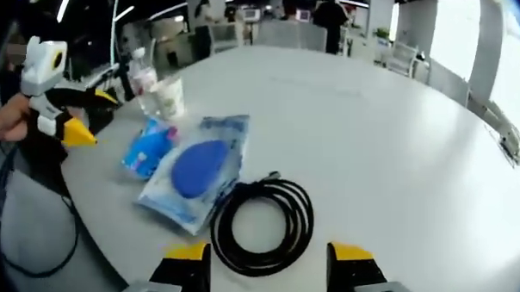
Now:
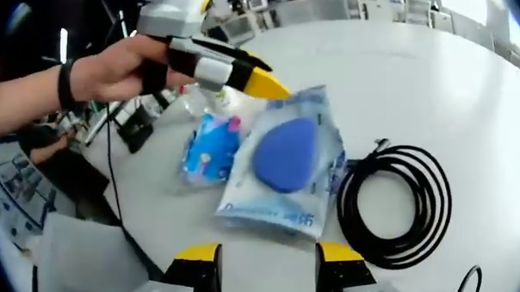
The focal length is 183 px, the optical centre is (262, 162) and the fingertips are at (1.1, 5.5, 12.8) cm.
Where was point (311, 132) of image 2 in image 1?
[220, 154]
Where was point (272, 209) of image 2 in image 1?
[172, 207]
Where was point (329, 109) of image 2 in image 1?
[245, 137]
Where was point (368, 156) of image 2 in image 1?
[253, 183]
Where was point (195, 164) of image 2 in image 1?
[133, 159]
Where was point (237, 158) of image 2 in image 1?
[161, 162]
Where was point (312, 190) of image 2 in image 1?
[203, 200]
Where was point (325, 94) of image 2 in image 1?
[247, 123]
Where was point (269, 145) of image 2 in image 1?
[187, 157]
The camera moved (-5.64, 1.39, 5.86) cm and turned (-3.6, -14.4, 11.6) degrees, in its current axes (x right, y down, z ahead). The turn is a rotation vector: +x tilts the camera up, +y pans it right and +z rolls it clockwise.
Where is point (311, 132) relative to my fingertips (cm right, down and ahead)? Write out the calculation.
Same point in image 1: (220, 154)
Lens distortion: small
Without the rotation = (220, 154) rotated by (3.6, 14.4, -11.6) degrees = (264, 147)
Parallax in x = 264 - 311 = -47 px
Pixels from centre = 264 - 262 = 2 px
Depth = (focal length · move right - pixels from centre · move ahead) / parallax = (183 · (-5.64) - 2 · 5.86) / (-47) = (-1032.12 - 11.72) / (-47) = -1043.84 / (-47) = 22.2 cm
Right of the camera ≈ 6.0 cm
Down from the camera ≈ -3.8 cm
From the fingertips = (right, down, depth) - fingertips = (6.0, -3.8, 22.2) - (1.1, 5.5, 12.8) = (4.9, -9.3, 9.4) cm
Would closing now pinch that exact spot? no
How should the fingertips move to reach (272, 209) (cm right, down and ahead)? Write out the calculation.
Same point in image 1: (172, 207)
Lens distortion: too large to triangulate
Depth by eye ≈ 16.9 cm
Right of the camera = (x - centre x) · depth / focal length = (272 - 262) · 16.9 / 183 = 0.9 cm
Down from the camera = (y - centre y) · depth / focal length = (209 - 162) · 16.9 / 183 = 4.3 cm
From the fingertips = (right, down, depth) - fingertips = (0.9, 4.3, 16.9) - (1.1, 5.5, 12.8) = (-0.2, -1.2, 4.1) cm
Would closing now pinch that exact spot? no
